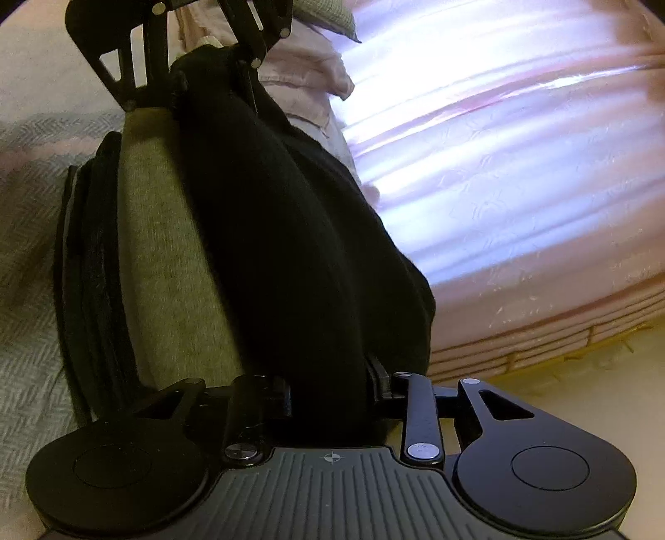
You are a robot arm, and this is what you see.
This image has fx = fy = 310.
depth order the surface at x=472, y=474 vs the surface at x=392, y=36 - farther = the surface at x=392, y=36
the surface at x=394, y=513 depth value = 40 millimeters
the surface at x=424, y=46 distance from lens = 1183 millimeters
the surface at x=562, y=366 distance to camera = 1189 millimeters
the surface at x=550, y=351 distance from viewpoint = 1211 millimeters
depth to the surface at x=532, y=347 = 1261 millimeters
